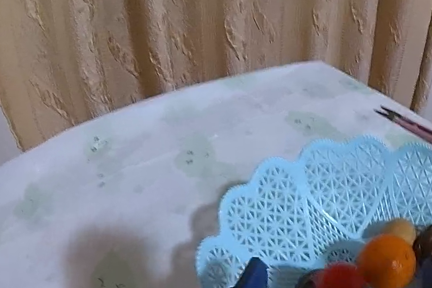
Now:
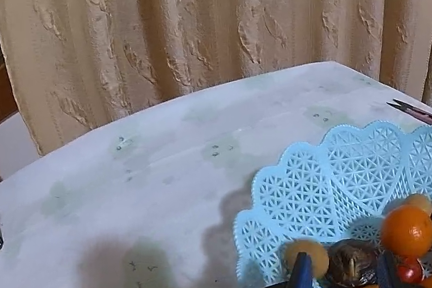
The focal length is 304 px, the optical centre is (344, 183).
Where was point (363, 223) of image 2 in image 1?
[340, 247]
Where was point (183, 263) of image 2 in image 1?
[150, 283]
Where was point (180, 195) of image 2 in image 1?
[150, 206]
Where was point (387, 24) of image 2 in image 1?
[380, 24]
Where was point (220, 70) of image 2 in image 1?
[204, 65]
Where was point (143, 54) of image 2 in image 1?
[127, 47]
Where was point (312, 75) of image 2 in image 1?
[297, 76]
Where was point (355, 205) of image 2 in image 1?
[332, 227]
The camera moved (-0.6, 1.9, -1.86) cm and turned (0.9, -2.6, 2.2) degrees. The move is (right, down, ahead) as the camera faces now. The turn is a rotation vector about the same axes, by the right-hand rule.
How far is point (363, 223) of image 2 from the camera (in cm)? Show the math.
Same point in image 1: (340, 247)
Lens distortion: small
Without the rotation = (340, 247) rotated by (-0.9, 2.6, -2.2) degrees = (356, 252)
Parallax in y = 252 - 223 = 29 px
Pixels from centre = 252 - 183 = 69 px
Depth = (focal length × move down - pixels from centre × move ahead) / parallax = (304 × 1.9 - 69 × (-1.86)) / 29 = (577.6 - (-128.34)) / 29 = 705.94 / 29 = 24.3 cm
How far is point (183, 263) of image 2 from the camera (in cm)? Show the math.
Same point in image 1: (150, 283)
Lens distortion: too large to triangulate
Depth by eye ≈ 20.4 cm
